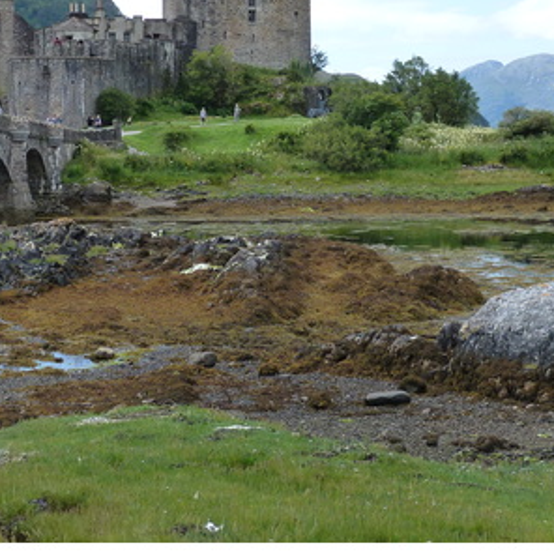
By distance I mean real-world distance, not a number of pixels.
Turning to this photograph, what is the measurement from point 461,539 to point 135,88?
233 ft

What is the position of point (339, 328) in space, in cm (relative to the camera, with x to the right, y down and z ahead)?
(137, 112, 2566)

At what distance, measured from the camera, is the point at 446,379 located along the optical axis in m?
19.2

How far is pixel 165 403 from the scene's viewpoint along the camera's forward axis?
58.1 ft

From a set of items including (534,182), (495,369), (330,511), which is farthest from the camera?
(534,182)

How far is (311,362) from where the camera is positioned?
69.0 ft

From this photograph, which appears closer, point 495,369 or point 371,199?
point 495,369

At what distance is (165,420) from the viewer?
1477 centimetres

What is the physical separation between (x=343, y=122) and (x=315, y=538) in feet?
190

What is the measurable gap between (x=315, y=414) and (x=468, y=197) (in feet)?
138

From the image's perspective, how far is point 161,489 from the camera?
11.0 metres

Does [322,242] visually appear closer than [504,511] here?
No

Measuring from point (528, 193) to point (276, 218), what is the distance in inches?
533

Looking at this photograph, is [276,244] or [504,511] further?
[276,244]

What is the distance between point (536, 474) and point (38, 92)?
65.3 meters

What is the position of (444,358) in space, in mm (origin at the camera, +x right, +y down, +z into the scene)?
(2825, 1363, 19835)

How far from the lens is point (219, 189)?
59.9m

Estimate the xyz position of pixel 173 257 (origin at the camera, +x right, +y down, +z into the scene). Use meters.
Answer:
(-2.95, -0.56, 33.02)

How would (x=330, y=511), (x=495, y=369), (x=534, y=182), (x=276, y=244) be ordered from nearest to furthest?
(x=330, y=511) → (x=495, y=369) → (x=276, y=244) → (x=534, y=182)

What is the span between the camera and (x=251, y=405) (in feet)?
58.7

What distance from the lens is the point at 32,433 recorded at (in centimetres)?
1445

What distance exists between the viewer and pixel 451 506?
1057 centimetres

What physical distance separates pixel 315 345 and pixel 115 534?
1404 cm
